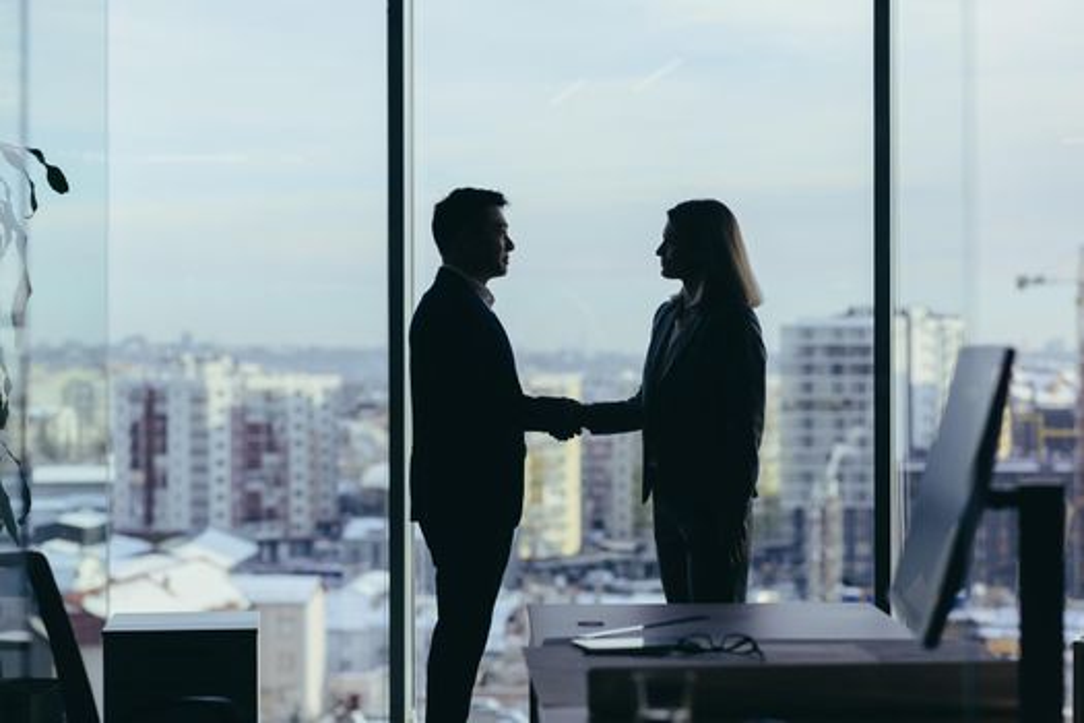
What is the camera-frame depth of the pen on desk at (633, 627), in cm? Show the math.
Opposite edges: (574, 639), (708, 616)
Physical size across the view ≈ 26.2 cm
Apparent size = √((708 − 574)² + (639 − 616)²) = 136 px
Focal length ≈ 1810 px
Distance = focal length × physical size ÷ apparent size = 1810 × 26.2 ÷ 136 = 348.7 cm
